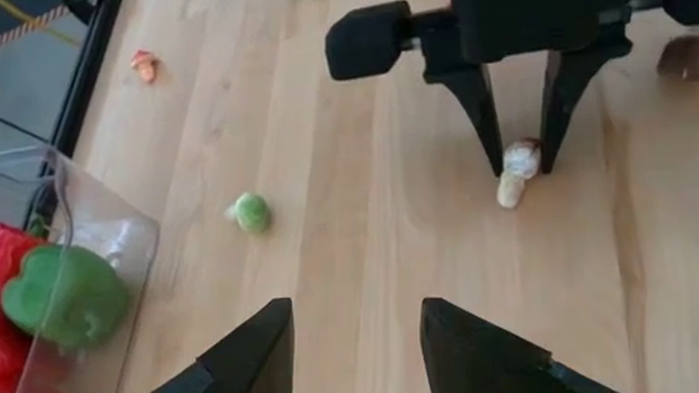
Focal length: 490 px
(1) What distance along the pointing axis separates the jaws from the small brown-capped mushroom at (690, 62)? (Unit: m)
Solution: 0.171
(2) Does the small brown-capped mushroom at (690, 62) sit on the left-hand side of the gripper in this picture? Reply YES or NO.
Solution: NO
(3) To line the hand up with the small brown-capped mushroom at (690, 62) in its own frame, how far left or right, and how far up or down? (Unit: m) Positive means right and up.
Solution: 0.184, 0.058
